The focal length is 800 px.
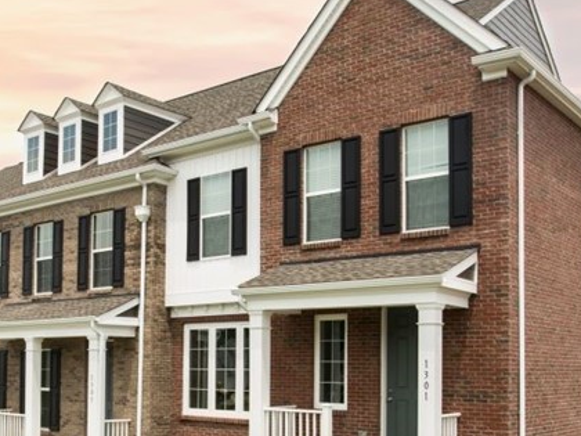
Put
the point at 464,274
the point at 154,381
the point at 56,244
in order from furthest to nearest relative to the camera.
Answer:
the point at 56,244
the point at 154,381
the point at 464,274

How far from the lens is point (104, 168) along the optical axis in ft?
61.6

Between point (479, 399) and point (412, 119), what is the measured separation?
4651mm

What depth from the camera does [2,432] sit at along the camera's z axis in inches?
741

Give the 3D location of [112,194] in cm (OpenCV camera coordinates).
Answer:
(-408, -51, 1809)

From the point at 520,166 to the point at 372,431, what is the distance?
194 inches

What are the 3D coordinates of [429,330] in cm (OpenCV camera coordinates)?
(201, 166, 1176)

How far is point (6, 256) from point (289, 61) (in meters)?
10.2

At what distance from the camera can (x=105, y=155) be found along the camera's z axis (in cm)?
1959

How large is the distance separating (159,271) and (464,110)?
7.31 meters

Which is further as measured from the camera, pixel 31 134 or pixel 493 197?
pixel 31 134

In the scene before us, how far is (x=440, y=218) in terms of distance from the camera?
13.3 meters

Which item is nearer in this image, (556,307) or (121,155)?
(556,307)

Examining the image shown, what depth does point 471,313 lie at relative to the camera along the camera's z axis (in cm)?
1252

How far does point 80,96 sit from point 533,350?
13753 mm

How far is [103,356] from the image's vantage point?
53.1ft

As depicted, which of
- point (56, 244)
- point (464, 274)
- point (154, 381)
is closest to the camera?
point (464, 274)

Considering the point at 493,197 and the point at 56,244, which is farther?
the point at 56,244

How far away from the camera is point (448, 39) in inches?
527

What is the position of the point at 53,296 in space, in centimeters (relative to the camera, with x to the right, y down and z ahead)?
(-586, 195, 1911)

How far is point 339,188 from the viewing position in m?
14.4

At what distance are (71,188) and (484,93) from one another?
996 centimetres

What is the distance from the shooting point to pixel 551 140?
1425cm
